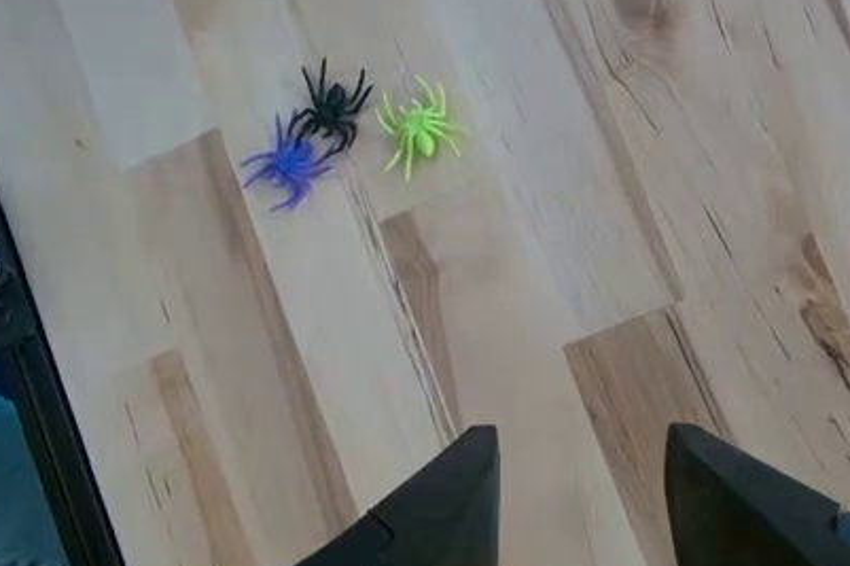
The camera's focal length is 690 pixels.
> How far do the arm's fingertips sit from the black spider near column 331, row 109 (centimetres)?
Around 18.5 centimetres to the black spider near column 331, row 109.
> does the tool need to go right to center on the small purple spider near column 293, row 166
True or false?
false
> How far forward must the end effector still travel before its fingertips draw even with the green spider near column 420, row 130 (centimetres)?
Approx. 15.2 centimetres.
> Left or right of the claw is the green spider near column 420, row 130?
From what I can see, left.
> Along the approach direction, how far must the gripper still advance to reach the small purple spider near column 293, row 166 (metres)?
Something like 0.156 metres.
